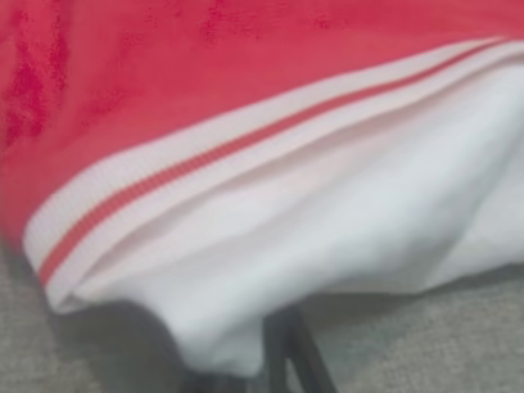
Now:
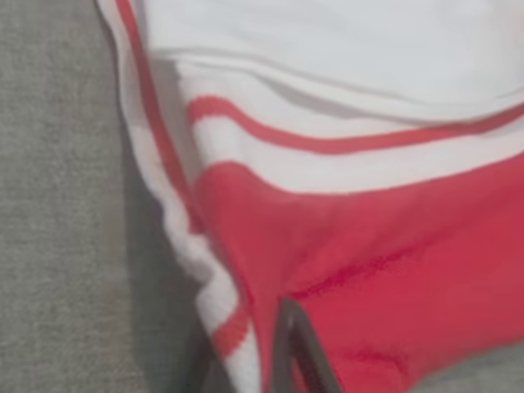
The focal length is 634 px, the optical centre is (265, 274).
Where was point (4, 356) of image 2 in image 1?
out of view
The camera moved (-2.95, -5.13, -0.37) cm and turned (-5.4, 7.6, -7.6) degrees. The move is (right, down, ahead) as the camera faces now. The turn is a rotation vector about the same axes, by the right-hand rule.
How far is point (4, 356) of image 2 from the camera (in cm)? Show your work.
Same point in image 1: out of view, so can't triangulate
Depth by eye ≈ 10.4 cm
